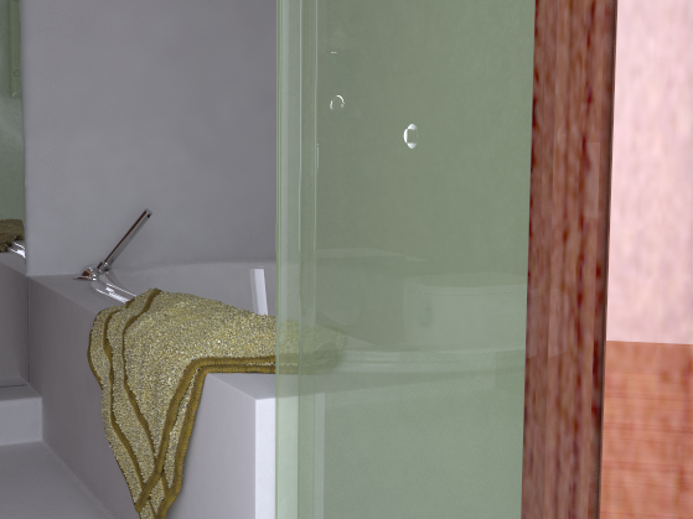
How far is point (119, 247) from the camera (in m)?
3.148
